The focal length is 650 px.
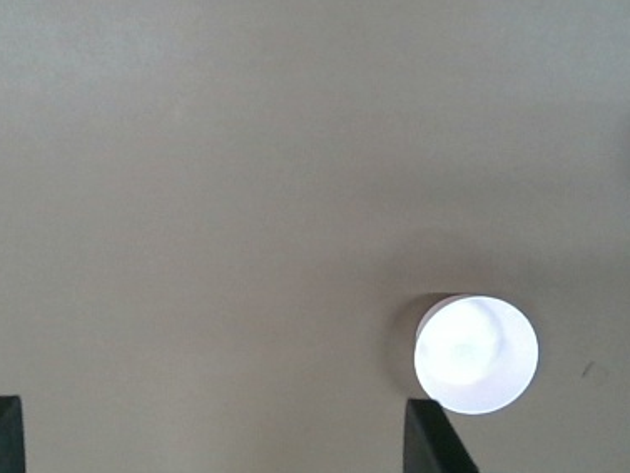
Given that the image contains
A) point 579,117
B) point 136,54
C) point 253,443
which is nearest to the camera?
point 136,54

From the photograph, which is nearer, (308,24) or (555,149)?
(308,24)

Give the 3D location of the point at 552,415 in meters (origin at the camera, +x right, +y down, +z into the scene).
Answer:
(0.243, 0.183, 0.706)

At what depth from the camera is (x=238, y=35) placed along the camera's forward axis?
602 millimetres

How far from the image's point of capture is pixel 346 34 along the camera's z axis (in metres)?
0.61

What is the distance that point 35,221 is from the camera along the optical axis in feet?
2.04

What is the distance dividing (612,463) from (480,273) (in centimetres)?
25.3

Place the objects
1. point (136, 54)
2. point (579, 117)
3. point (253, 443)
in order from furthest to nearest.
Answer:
1. point (253, 443)
2. point (579, 117)
3. point (136, 54)

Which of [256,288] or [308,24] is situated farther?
[256,288]

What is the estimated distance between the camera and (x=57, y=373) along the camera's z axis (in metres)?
0.65

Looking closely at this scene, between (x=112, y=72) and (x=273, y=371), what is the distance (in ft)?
1.11

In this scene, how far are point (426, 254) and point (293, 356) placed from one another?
0.17m

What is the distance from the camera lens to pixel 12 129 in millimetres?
601

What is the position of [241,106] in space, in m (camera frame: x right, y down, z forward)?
(-0.071, -0.126, 0.615)

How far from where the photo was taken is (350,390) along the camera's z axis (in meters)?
0.68

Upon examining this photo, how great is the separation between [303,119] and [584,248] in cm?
30.8

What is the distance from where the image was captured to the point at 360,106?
62.5 centimetres

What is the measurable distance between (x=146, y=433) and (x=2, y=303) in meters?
0.20

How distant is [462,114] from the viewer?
63.5 centimetres

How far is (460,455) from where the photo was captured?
131 millimetres

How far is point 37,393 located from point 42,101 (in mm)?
300

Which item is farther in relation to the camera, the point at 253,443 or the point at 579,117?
the point at 253,443

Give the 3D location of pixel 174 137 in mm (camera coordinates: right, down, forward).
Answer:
(-137, -96, 616)
